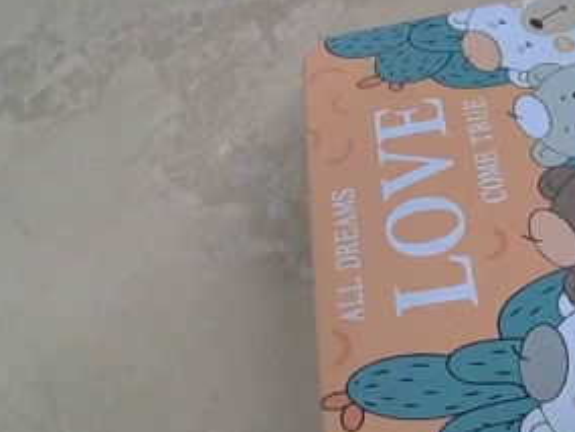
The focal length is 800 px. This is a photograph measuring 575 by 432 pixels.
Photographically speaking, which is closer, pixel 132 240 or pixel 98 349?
pixel 98 349

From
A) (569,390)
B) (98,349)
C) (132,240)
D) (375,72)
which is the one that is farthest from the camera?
(132,240)

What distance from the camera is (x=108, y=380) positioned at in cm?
33.5

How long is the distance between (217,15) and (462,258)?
0.268 metres

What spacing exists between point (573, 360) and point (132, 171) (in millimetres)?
253

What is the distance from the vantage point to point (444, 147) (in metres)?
0.266

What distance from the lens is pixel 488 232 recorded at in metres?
0.241

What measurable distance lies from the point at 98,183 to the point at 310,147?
157 mm

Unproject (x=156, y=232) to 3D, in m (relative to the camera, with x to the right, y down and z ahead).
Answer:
(-0.058, 0.008, 0.375)

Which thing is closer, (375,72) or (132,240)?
(375,72)

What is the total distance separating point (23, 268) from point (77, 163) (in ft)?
0.203

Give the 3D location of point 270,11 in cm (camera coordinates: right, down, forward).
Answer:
(-0.8, -11.2, 44.7)

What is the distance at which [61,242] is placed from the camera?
387mm

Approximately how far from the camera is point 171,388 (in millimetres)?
324

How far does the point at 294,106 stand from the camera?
400 mm

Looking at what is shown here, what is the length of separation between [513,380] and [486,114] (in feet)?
0.326

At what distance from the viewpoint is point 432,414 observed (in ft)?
0.695

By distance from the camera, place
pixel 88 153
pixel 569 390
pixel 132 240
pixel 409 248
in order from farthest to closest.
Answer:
pixel 88 153, pixel 132 240, pixel 409 248, pixel 569 390

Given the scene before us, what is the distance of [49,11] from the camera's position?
19.63 inches

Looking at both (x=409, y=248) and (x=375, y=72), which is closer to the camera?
(x=409, y=248)

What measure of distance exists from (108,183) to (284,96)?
0.096 m

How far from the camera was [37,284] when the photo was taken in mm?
376

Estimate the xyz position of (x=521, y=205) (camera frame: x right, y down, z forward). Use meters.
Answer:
(0.074, -0.003, 0.244)
